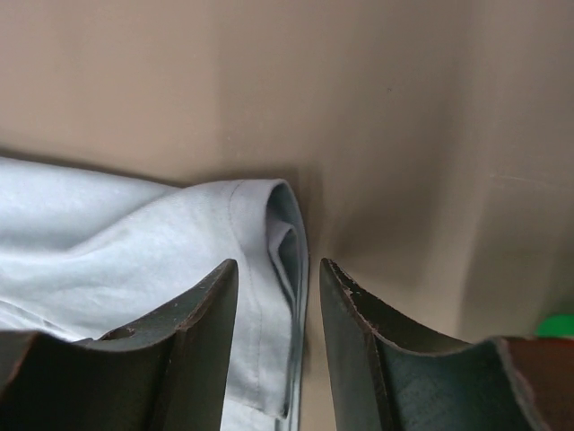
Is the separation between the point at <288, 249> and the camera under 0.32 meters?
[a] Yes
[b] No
a
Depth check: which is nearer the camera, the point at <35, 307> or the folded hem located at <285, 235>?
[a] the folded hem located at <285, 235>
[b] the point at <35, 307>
a
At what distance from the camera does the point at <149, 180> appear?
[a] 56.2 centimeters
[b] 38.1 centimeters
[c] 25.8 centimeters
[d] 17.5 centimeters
d
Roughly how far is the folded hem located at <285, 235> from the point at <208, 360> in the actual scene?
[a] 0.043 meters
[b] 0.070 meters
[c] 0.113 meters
b
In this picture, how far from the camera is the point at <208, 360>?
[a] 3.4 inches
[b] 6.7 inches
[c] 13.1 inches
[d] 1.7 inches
a
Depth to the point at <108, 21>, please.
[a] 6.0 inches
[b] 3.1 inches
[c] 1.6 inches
a
